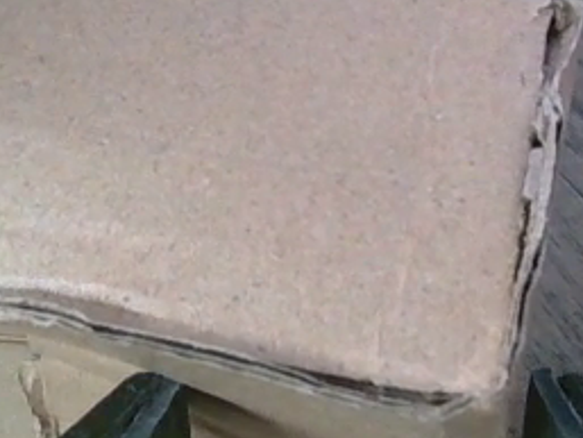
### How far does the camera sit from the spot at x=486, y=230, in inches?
3.2 inches

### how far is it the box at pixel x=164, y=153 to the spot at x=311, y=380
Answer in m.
0.027 metres

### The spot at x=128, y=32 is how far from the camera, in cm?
9.8 centimetres

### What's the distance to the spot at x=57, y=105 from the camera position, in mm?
94 millimetres

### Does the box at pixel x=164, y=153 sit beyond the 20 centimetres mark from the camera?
no

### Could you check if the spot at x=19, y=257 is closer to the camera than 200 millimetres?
yes

